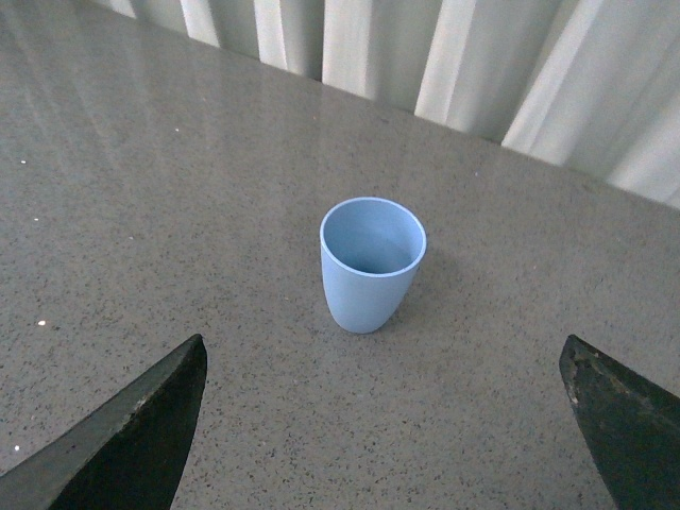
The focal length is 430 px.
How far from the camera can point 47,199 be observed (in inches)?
17.91

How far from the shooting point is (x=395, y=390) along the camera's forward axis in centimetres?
34.0

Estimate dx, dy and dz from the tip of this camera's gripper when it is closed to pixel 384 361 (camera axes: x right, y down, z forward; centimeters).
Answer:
(2.8, 6.3, 25.3)

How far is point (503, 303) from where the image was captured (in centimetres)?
40.4

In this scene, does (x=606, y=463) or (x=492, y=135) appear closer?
(x=606, y=463)

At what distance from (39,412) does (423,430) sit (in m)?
0.286

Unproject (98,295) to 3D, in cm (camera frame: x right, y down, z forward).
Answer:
(-21.8, 3.2, 38.0)

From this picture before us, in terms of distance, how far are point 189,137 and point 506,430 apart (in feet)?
1.612

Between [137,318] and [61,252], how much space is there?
0.119 m

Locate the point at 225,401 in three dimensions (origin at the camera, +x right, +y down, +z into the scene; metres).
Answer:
(-0.087, 0.108, 0.325)

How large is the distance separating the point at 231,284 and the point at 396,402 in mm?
184

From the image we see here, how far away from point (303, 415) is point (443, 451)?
107 millimetres

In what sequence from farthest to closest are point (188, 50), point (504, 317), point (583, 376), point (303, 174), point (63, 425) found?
point (188, 50), point (303, 174), point (504, 317), point (63, 425), point (583, 376)

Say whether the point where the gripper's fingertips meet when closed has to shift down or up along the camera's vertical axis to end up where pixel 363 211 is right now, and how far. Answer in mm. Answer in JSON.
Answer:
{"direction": "up", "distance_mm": 61}

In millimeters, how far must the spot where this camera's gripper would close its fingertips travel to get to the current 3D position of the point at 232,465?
244

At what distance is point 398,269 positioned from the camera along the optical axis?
36.1cm

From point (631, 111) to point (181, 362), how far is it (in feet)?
1.928

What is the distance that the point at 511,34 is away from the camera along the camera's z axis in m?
0.500

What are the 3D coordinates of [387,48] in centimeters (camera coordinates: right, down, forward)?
(6.7, -29.7, 58.9)

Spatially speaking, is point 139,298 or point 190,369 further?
point 139,298

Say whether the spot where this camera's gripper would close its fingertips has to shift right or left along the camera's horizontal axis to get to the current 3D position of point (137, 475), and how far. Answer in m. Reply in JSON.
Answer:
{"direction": "left", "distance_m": 0.044}

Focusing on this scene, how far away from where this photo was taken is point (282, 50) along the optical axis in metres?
0.656

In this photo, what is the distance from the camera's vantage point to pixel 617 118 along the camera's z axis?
503 mm

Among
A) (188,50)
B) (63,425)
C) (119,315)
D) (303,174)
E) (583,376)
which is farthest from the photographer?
(188,50)

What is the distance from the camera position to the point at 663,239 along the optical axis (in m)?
0.477

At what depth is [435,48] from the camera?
53.4 centimetres
